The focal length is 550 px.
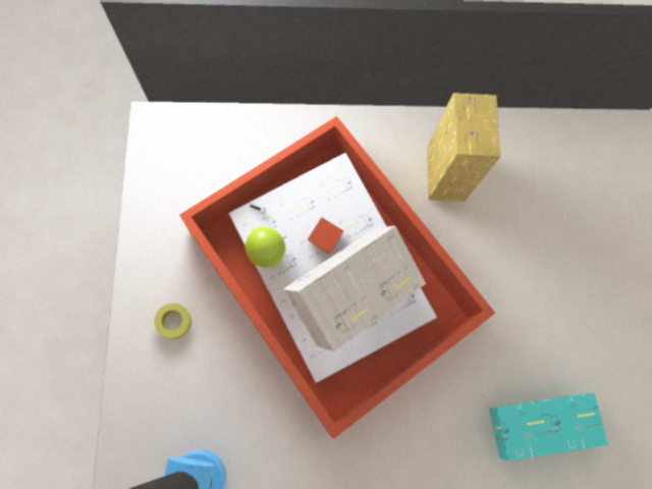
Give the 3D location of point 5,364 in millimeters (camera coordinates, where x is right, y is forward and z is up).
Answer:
(-889, 1519, -332)

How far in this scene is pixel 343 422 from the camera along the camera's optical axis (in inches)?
29.91

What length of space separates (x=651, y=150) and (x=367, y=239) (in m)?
0.59

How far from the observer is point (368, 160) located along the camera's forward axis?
876 mm

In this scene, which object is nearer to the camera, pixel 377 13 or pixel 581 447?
pixel 581 447

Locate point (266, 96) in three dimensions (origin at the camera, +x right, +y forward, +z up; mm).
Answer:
(-120, 1103, 299)

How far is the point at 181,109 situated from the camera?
0.97 meters

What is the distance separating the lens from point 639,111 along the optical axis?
101.5 cm

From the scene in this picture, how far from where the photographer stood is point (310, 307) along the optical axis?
722mm

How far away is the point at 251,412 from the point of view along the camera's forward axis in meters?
0.83

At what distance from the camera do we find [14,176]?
167.8 centimetres

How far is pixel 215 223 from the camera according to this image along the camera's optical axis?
908 millimetres

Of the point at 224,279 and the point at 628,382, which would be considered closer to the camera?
the point at 224,279

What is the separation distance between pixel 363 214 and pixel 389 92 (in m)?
0.35

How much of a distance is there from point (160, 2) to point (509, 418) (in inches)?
32.43

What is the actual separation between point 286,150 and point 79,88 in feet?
3.99

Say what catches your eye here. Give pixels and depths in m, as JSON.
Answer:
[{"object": "box", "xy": [355, 287], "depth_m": 0.749}, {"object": "block", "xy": [325, 235], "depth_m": 0.820}]
